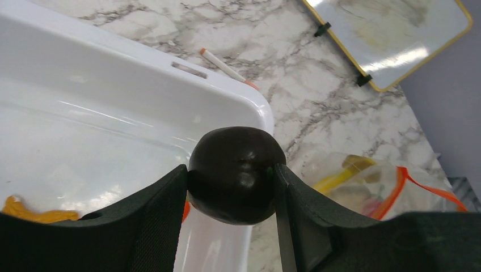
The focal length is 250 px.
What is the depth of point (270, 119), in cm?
28.3
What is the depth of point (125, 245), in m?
0.066
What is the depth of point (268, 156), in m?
0.148
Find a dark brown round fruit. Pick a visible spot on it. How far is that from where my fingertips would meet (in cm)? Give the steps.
Where the fingertips would meet: pixel (230, 169), depth: about 14.9 cm
Dark brown round fruit: pixel (237, 161), depth: about 14.1 cm
Forward = object depth - fingertip depth = 14.1 - 14.9 = -0.8 cm
Right of the fingertips: about 0.4 cm
Down from the fingertips: about -0.5 cm
Straight-line distance = sqrt(forward^2 + right^2 + down^2) = sqrt((-0.8)^2 + 0.4^2 + (-0.5)^2) = 1.0 cm
